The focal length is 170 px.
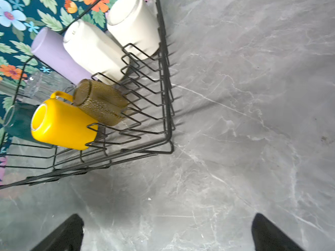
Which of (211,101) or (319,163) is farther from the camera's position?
(211,101)

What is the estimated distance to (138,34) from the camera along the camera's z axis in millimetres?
310

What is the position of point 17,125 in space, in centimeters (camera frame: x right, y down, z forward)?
(-31.5, 0.0, 34.6)

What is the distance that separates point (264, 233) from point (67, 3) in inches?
24.65

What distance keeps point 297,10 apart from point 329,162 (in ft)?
0.69

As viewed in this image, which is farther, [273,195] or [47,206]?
[47,206]

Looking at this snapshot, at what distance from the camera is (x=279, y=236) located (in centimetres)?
7.5

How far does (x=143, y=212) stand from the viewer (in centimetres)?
28.9

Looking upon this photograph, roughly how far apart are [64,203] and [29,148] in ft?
0.98

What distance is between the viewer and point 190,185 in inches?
10.36

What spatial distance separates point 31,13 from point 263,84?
2.084ft

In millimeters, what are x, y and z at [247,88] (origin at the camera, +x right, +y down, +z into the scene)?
(121, -53, 264)

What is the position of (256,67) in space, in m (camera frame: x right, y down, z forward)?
(0.136, -0.083, 0.266)

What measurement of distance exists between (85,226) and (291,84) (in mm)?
431

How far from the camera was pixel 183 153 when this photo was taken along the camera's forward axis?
28.4cm

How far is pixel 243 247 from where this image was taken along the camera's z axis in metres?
0.21

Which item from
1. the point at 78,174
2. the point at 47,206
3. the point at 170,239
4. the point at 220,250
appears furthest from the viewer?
the point at 47,206

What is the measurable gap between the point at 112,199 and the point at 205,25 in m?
0.37

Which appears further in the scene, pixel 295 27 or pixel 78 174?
pixel 78 174

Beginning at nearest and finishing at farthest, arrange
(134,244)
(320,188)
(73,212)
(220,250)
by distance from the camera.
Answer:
(320,188) → (220,250) → (134,244) → (73,212)

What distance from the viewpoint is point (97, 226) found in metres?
0.33

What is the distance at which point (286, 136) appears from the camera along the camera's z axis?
0.22 meters

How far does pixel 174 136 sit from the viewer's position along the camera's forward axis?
30.2 centimetres
